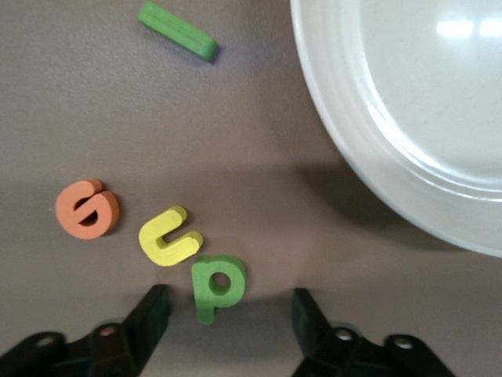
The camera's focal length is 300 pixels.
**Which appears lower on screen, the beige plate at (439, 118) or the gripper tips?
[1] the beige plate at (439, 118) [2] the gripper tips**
2

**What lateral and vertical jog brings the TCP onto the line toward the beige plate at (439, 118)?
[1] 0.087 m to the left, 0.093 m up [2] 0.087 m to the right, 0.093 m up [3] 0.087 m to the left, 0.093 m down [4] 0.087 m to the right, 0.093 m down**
2

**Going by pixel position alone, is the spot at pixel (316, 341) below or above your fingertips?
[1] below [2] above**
1

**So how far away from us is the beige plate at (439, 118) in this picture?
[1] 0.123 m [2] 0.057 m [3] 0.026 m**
1

